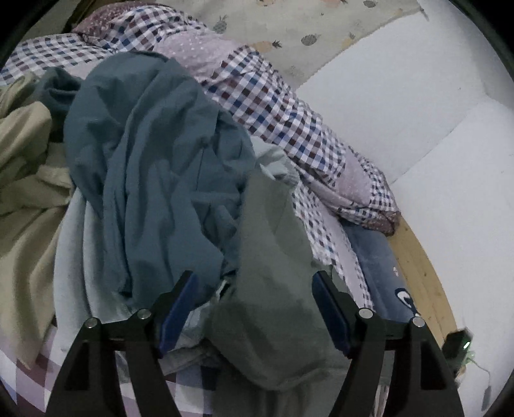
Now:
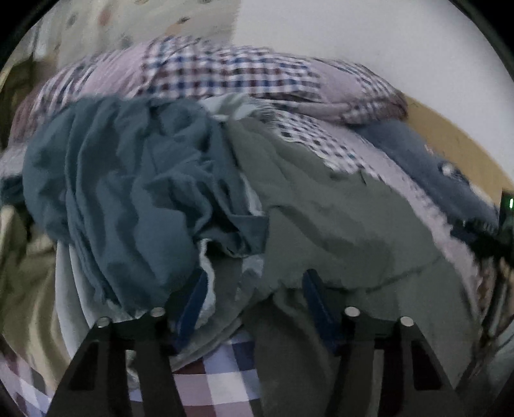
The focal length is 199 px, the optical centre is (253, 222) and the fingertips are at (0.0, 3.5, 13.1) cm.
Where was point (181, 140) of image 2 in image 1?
[228, 171]
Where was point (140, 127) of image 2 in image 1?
[205, 134]
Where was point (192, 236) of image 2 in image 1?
[221, 275]
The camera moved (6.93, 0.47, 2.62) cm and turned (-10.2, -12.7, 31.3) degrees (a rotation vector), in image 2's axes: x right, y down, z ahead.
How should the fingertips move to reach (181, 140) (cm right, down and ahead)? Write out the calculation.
In image 1: (228, 171)
Lens distortion: too large to triangulate
Depth by eye ≈ 22.2 cm
Right of the camera ≈ -9.0 cm
Down from the camera ≈ -10.3 cm
From the fingertips = (right, down, depth) - fingertips = (-9.0, -10.3, 22.2) - (0.0, 3.5, 13.1) = (-9.0, -13.8, 9.1) cm
Between the fingers? no
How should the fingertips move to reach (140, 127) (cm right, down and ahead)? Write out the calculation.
In image 1: (205, 134)
Lens distortion: too large to triangulate
Depth by eye ≈ 20.2 cm
Right of the camera ≈ -14.5 cm
Down from the camera ≈ -12.1 cm
From the fingertips = (right, down, depth) - fingertips = (-14.5, -12.1, 20.2) - (0.0, 3.5, 13.1) = (-14.5, -15.6, 7.1) cm
Between the fingers? no
